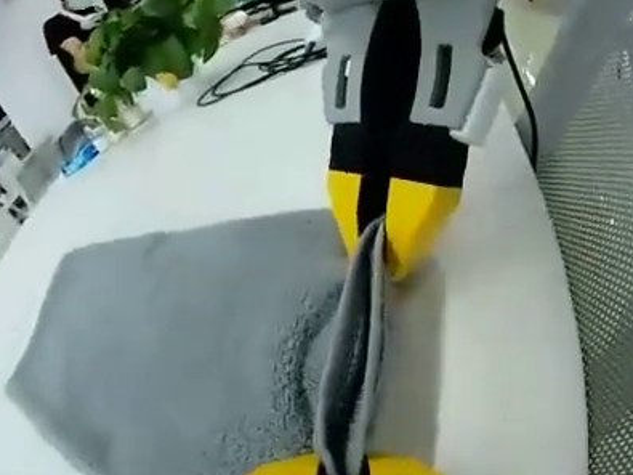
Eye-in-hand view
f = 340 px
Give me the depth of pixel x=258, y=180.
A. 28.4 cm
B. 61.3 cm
A.

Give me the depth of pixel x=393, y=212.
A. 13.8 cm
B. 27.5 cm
A.

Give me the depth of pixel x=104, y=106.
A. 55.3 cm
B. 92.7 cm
A.

